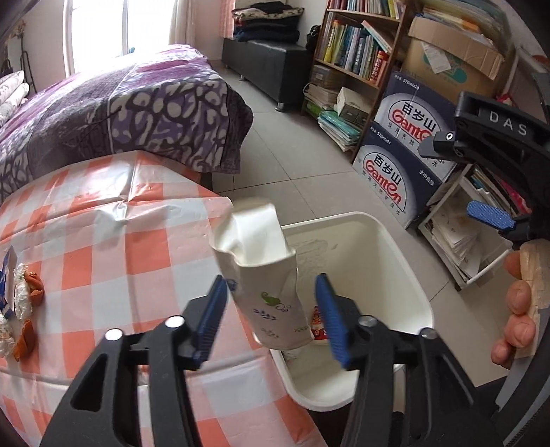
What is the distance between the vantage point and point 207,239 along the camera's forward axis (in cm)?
24.9

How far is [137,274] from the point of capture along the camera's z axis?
0.20 m

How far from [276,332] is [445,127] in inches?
27.79

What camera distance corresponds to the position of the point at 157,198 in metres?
0.29

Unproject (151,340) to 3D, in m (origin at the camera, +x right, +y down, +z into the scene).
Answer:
(-0.043, 0.041, 0.059)

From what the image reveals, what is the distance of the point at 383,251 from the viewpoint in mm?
305

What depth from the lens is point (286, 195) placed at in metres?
0.70

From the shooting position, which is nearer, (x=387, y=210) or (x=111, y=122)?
(x=111, y=122)

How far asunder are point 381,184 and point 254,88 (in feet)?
3.90

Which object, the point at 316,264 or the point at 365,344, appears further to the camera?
the point at 316,264

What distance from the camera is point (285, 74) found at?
0.93 meters

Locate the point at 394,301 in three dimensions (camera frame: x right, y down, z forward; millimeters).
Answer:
(189, 123, 289)

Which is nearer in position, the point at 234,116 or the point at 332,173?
the point at 234,116

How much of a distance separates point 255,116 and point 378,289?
3.409ft

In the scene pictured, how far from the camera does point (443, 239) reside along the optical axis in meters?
0.59

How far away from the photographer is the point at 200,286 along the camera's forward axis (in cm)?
21.2

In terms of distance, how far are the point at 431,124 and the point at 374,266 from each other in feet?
1.72

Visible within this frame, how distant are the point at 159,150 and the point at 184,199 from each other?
0.20 metres

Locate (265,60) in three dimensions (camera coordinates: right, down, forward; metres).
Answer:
(-0.050, -0.963, 1.019)

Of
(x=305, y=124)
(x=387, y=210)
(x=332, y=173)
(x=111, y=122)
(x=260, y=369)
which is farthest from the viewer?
(x=305, y=124)

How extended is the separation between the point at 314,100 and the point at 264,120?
0.936ft

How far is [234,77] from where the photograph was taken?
154.5 cm

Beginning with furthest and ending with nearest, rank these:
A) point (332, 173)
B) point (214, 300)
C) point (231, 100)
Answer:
point (332, 173) > point (231, 100) > point (214, 300)
